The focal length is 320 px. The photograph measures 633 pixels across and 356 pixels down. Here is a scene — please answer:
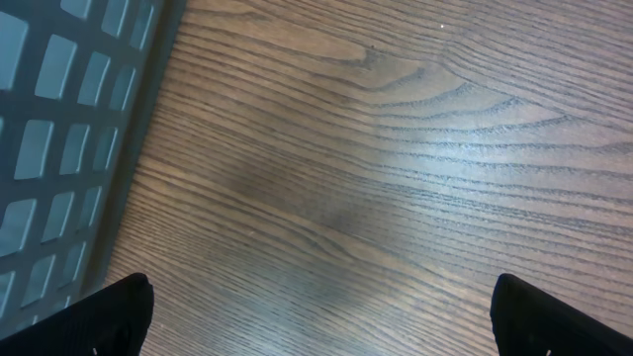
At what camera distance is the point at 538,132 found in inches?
8.05

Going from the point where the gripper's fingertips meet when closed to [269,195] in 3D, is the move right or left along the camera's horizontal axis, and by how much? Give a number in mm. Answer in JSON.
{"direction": "left", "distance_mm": 33}

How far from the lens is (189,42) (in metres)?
0.227

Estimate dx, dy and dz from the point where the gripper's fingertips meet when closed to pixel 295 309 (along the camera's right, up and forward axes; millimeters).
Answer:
(-15, -59, 133)

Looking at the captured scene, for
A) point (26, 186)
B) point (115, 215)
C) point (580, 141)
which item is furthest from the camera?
point (115, 215)

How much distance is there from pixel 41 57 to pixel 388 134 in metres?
0.184

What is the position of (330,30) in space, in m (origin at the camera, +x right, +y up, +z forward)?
(0.008, 0.101, 0.216)

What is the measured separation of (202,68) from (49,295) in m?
0.171

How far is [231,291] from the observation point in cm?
23.3

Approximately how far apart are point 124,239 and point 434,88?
248 millimetres

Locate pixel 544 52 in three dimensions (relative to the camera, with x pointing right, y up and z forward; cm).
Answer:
(14.4, 8.0, 20.2)

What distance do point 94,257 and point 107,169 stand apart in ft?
0.226

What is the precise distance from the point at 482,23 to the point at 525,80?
0.046 m

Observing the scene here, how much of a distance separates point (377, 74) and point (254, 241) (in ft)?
0.469

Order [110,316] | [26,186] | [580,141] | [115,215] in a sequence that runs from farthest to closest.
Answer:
[115,215] → [580,141] → [26,186] → [110,316]

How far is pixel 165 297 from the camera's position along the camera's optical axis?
0.783ft

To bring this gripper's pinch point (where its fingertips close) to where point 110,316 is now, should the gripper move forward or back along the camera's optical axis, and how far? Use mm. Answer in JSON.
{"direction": "back", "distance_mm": 18}

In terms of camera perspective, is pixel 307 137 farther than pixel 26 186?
Yes

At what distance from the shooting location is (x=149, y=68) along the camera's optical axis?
21.5cm

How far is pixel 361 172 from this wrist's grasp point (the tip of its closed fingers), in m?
0.132

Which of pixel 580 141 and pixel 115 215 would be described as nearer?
pixel 580 141

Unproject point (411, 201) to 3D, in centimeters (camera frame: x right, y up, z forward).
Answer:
(6.3, -1.5, 21.5)

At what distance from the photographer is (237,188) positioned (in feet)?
0.750

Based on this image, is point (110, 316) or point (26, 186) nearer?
point (110, 316)

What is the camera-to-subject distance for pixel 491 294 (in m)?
0.089

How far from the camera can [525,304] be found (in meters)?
0.075

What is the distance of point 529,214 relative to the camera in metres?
0.207
